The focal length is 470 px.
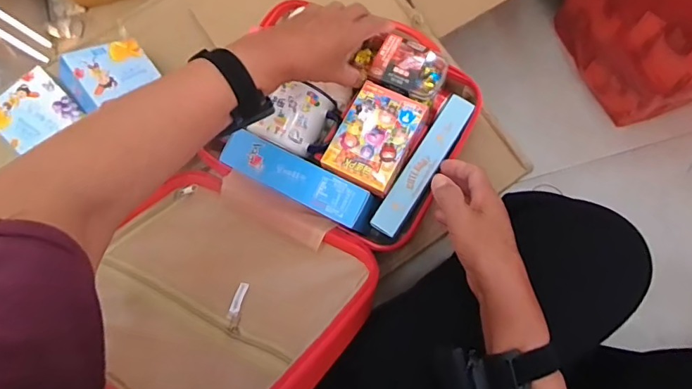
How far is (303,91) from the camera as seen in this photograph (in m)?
0.56

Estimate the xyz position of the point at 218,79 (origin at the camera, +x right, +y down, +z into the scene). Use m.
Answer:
(-0.110, -0.102, 0.423)

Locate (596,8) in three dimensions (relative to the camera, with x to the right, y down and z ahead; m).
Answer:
(0.448, -0.334, 0.787)

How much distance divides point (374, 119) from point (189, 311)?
27.9 centimetres

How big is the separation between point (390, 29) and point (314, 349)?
364 millimetres

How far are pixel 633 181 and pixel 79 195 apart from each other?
933mm

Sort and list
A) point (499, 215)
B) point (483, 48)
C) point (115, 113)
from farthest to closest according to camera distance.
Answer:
1. point (483, 48)
2. point (499, 215)
3. point (115, 113)

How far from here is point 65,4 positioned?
1083mm

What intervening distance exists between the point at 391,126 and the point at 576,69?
58.3 centimetres

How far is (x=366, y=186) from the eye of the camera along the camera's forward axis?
20.44 inches

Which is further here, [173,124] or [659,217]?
[659,217]

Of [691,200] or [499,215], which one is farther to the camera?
[691,200]

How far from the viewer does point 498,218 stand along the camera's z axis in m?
0.42

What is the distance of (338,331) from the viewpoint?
1.474 ft

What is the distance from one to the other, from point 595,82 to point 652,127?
140mm

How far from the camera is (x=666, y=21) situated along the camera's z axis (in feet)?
2.14

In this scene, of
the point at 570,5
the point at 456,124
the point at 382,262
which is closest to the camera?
the point at 456,124

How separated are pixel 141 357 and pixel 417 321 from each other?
0.856 feet

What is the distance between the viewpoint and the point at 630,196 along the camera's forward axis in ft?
2.96

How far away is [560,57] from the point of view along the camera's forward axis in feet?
2.98

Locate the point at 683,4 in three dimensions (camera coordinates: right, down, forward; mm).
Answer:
(483, -273, 619)

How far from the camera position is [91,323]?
304 millimetres

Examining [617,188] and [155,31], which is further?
[617,188]
